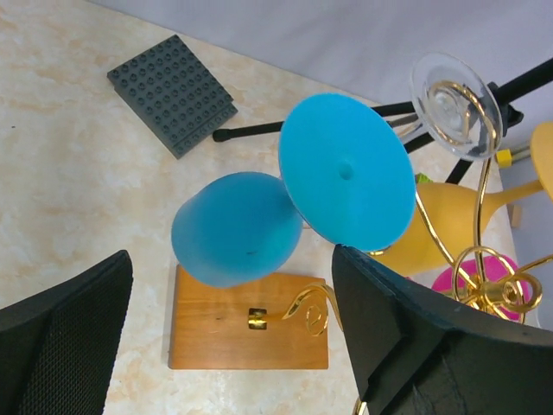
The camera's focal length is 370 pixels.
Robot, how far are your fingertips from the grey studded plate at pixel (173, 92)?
approx. 16.2 in
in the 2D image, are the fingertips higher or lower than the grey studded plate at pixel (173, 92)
lower
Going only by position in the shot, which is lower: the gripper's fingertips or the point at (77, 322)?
the point at (77, 322)
